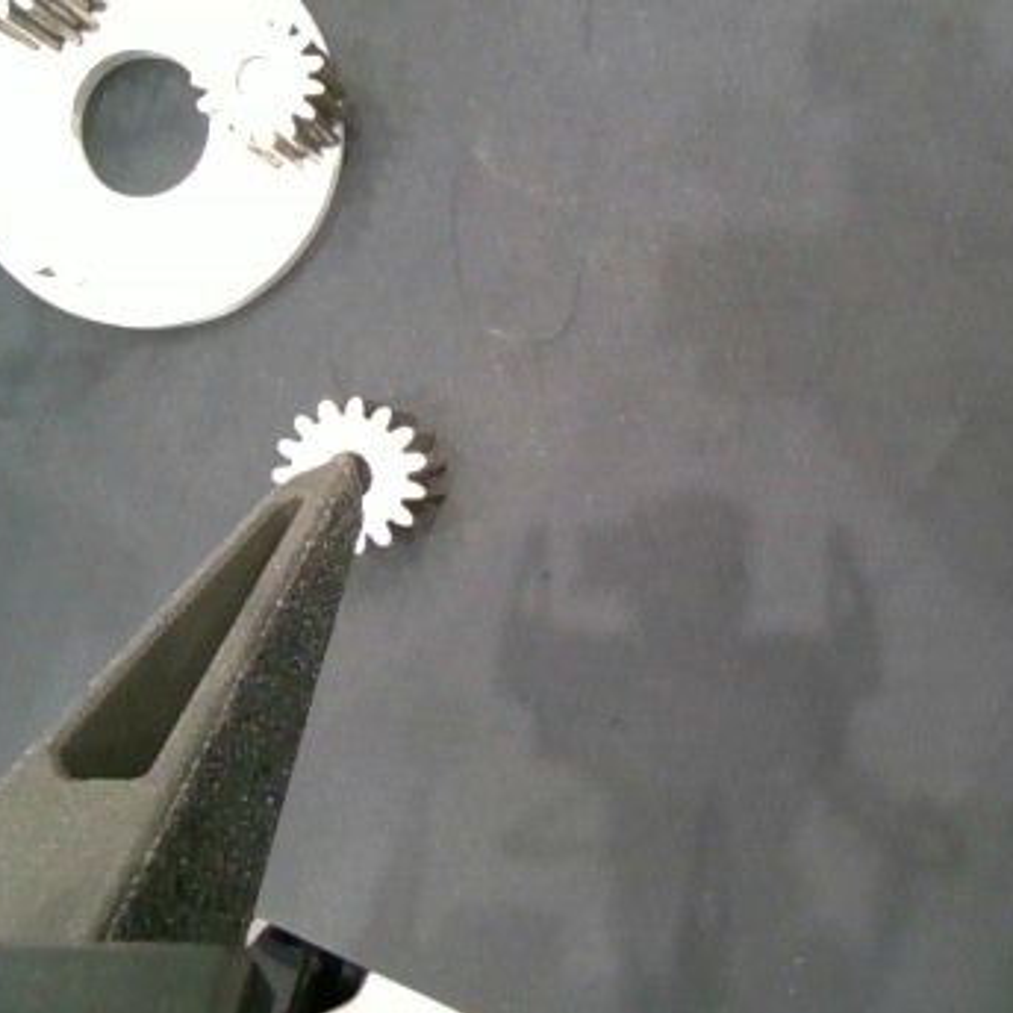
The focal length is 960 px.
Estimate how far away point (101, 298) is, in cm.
33.2
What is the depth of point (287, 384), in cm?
33.8
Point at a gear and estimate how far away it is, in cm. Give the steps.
Position in the image: (275, 89)
Edges: (236, 132), (330, 61)
Apparent span = √((330 − 236)² + (132 − 61)²) = 118 px
Physical span ≈ 3.8 cm
Depth = focal length × physical span ÷ apparent span = 960 × 3.8 ÷ 118 = 30.9 cm
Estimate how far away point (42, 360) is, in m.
0.342
